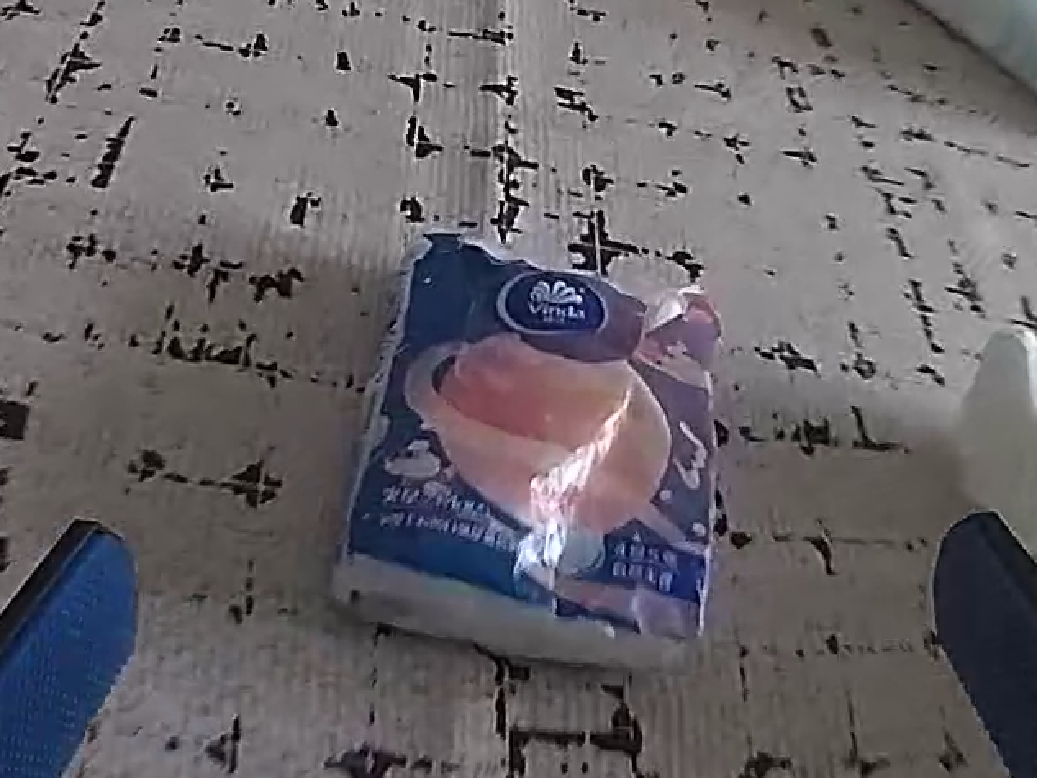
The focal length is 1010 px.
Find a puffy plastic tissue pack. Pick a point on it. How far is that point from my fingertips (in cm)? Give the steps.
Where the fingertips would meet: pixel (526, 510), depth ~ 13.1 cm
Puffy plastic tissue pack: pixel (534, 457), depth ~ 15.0 cm
Ahead = object depth - fingertip depth = 15.0 - 13.1 = 1.9 cm
Right of the fingertips ~ 0.1 cm
Down from the fingertips ~ -0.3 cm
Straight-line distance = sqrt(ahead**2 + right**2 + down**2) = sqrt(1.9**2 + 0.1**2 + (-0.3)**2) = 1.9 cm
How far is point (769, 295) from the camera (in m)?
0.220
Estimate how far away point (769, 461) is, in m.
0.189
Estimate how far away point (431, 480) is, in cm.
14.3
